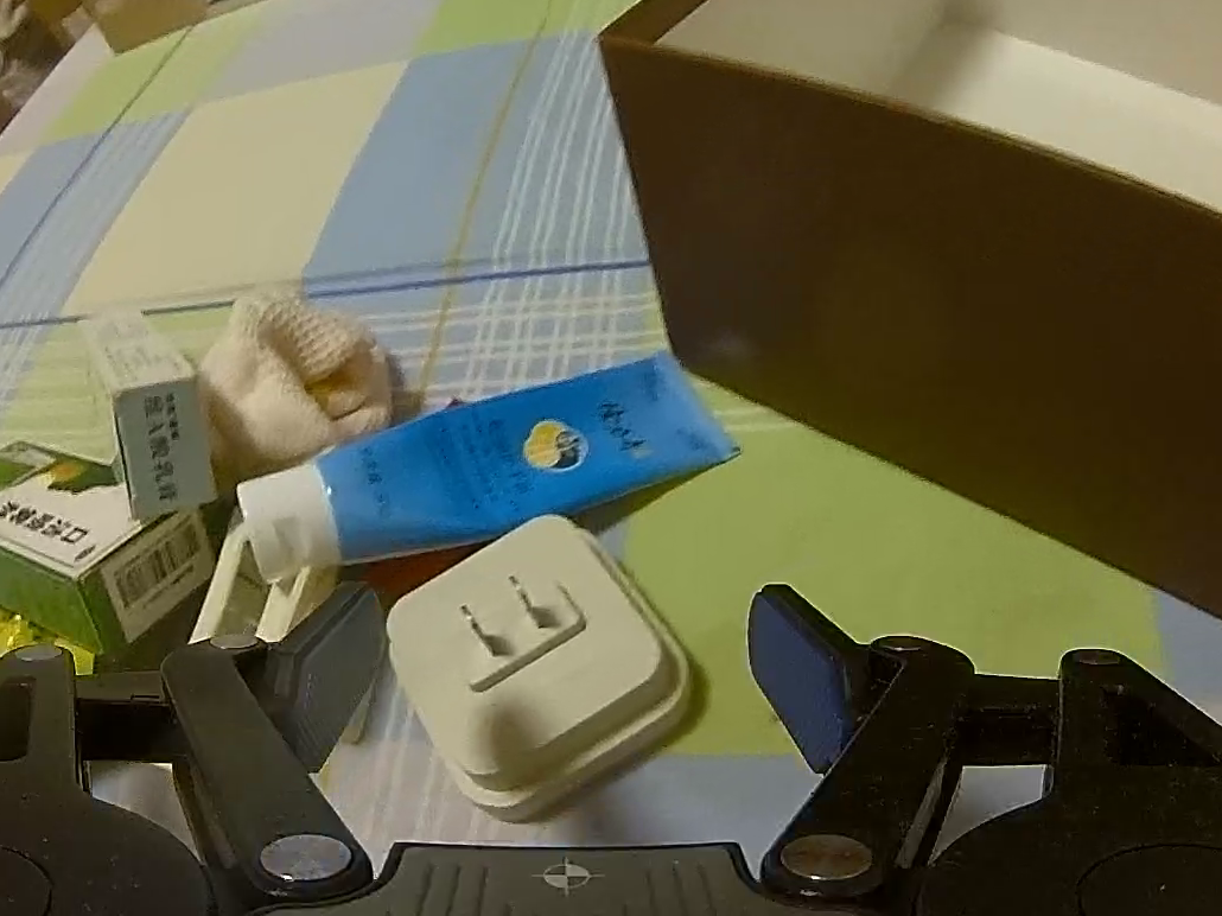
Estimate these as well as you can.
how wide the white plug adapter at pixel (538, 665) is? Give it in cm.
To grasp the white plug adapter at pixel (538, 665), the gripper must open about 6.2 cm.
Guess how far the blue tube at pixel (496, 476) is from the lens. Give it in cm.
From where the picture was taken, the blue tube at pixel (496, 476) is about 24.5 cm away.
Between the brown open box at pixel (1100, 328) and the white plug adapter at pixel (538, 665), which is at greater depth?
Between the white plug adapter at pixel (538, 665) and the brown open box at pixel (1100, 328), the one that lies farther from the camera is the white plug adapter.
